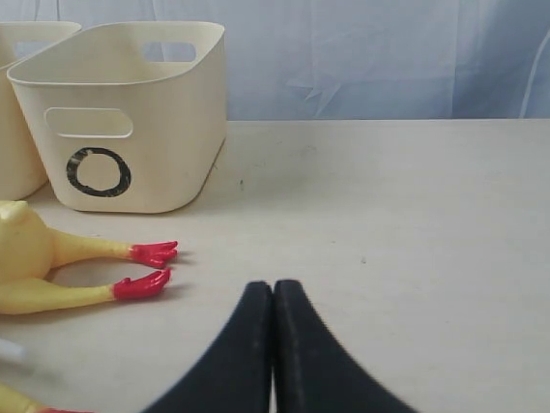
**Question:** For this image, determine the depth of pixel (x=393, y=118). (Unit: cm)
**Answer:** 78.4 centimeters.

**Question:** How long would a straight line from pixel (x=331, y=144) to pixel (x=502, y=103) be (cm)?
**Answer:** 32.8 centimeters.

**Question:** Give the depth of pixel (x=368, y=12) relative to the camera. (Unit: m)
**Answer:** 0.695 meters.

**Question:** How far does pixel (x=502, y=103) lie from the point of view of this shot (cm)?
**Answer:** 75.6 centimeters.

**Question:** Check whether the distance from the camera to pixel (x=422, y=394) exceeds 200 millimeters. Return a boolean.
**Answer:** True

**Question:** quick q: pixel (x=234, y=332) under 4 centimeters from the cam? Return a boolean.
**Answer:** False

